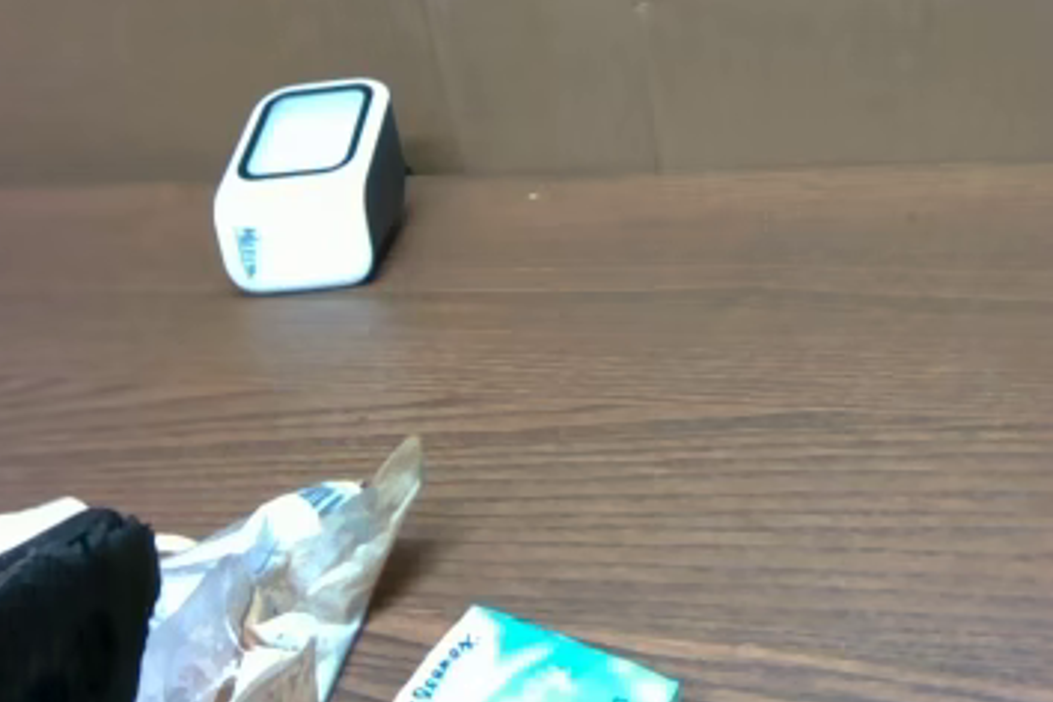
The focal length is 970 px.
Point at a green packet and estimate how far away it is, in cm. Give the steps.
Pixel: (513, 688)
Edge pixels: (411, 678), (670, 678)
Size in the image = 670 - 411 = 259 px
Actual size ≈ 7.5 cm
Distance from the camera = focal length × actual size / size in the image = 970 × 7.5 / 259 = 28.1 cm
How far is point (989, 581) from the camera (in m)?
0.313
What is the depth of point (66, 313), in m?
0.572
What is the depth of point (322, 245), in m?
0.545
